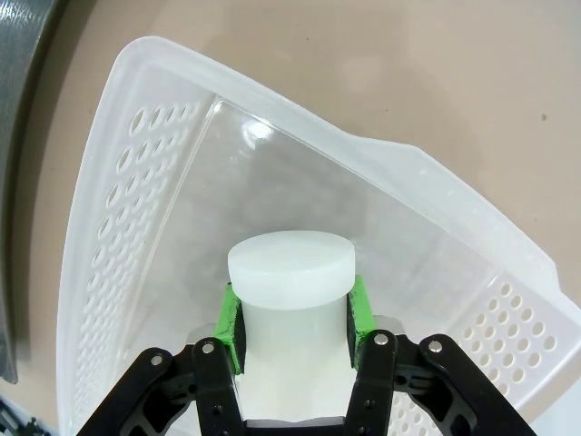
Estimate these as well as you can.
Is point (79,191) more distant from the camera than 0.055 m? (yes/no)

yes

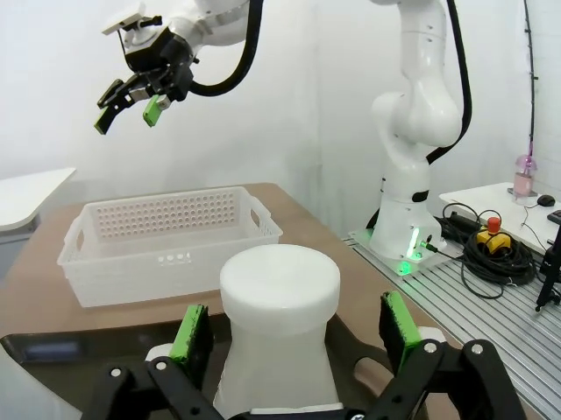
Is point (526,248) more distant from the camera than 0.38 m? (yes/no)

yes

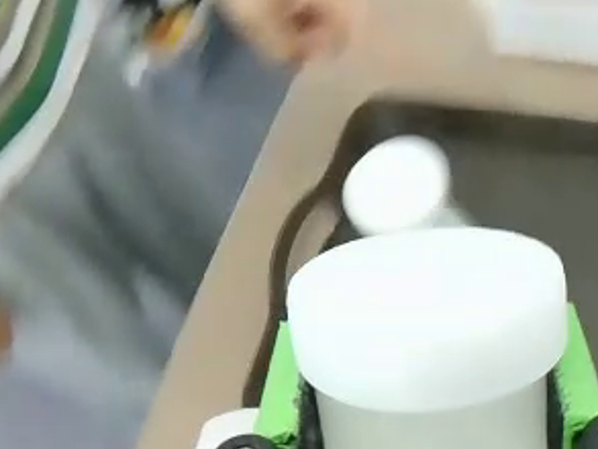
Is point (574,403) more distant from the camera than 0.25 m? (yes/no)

no

